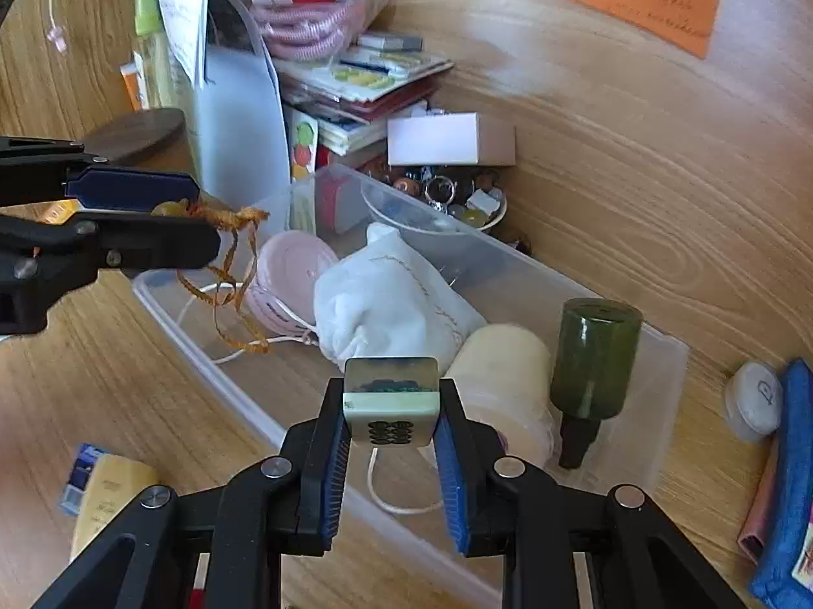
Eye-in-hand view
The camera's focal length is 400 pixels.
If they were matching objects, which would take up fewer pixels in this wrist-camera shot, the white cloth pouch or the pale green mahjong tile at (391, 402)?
the white cloth pouch
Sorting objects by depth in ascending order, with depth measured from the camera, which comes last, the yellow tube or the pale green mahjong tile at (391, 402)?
the yellow tube
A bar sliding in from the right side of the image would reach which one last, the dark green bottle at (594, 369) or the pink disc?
the pink disc
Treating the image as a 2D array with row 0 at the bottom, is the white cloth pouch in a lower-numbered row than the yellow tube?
no
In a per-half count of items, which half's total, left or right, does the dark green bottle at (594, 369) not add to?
left
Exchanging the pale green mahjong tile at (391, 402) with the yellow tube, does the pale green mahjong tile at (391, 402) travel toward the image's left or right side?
left
